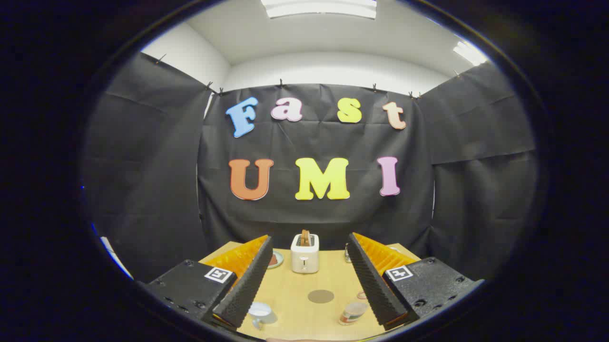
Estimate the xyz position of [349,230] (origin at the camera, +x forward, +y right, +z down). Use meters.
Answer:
(0.927, 0.260, 0.394)

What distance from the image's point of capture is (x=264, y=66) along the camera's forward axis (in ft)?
3.88

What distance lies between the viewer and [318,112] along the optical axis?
1.03 metres

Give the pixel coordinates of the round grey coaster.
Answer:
(320, 296)

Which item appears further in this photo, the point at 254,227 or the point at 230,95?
the point at 230,95

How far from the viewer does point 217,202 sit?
3.158 feet

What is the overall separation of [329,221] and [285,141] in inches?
25.97

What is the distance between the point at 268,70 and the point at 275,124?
0.82 meters

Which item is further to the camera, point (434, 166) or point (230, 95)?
point (230, 95)

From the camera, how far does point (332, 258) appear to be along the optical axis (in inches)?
28.49

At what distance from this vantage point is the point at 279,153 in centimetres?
100.6

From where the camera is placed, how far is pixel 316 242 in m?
0.67

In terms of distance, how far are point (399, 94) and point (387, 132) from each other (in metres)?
0.53

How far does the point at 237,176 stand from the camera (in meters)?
0.99

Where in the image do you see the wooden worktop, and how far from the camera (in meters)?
[305,284], 0.495 meters

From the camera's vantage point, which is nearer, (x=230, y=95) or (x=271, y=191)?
(x=271, y=191)

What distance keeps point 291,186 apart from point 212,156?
65.6 centimetres

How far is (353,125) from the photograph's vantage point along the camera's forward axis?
1.02 metres

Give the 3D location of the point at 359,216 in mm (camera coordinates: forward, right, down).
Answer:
(931, 325, 294)
